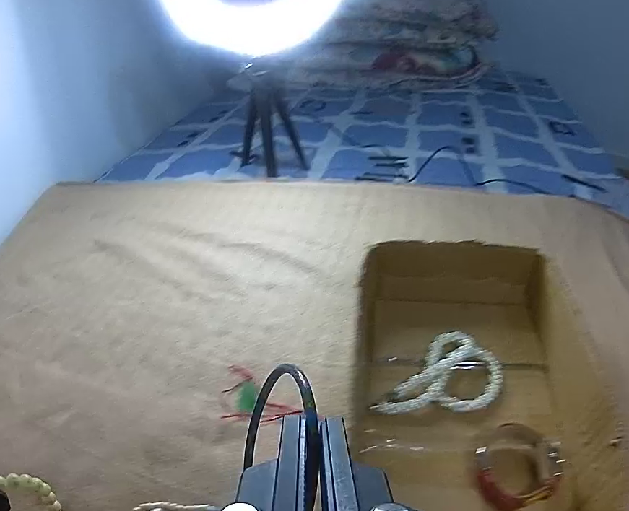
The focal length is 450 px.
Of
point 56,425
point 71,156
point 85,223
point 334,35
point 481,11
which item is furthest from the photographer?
point 334,35

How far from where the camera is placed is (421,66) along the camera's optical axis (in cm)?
105.8

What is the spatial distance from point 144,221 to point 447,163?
481mm

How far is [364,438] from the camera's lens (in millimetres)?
294

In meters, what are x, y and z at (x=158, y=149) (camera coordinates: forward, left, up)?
(0.902, 0.332, 0.236)

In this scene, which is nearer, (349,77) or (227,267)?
(227,267)

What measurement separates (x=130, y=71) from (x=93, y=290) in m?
0.623

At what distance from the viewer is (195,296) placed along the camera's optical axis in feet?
1.486

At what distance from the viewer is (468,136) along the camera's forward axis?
821mm

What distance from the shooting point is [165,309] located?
17.31 inches

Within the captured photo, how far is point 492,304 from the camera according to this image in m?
0.399

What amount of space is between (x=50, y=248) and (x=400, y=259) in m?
0.489

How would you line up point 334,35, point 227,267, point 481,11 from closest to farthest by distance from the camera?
point 227,267 → point 481,11 → point 334,35

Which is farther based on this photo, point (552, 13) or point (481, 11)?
point (552, 13)

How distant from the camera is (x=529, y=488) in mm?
243

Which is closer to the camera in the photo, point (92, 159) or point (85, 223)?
point (85, 223)

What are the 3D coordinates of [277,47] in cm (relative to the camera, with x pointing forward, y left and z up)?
(58.6, 5.0, 29.8)

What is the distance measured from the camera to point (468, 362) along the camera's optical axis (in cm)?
34.5

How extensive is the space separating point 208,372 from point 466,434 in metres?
0.219

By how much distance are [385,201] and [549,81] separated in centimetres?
125.9

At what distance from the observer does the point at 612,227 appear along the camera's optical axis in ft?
1.663

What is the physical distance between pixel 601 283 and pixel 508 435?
253 millimetres

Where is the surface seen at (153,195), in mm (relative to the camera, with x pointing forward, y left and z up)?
(657, 248, 97)
